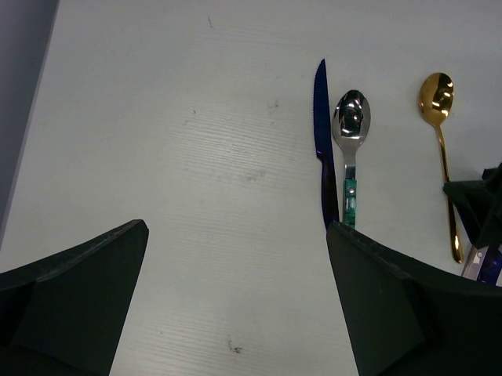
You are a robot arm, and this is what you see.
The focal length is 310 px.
In the wrist camera image, does the teal handle at (351, 183) need to be moved right or left to be at the gold spoon at (436, 92)?
Right

In terms of horizontal position, is the gripper to the right of the silver spoon at (353, 113)? Write 1 for yes and 0 for no.
0

Which way, left or right, should the gold spoon at (436, 92) be dragged across the image to reach the dark blue knife at (321, 99)?
Left

In the image, to move the teal handle at (351, 183) to the dark blue knife at (321, 99), is the direction down or up?
Up

Which way does the teal handle at (351, 183) have to go in the picture to reach the silver spoon at (353, 113)? Up or down?
Up

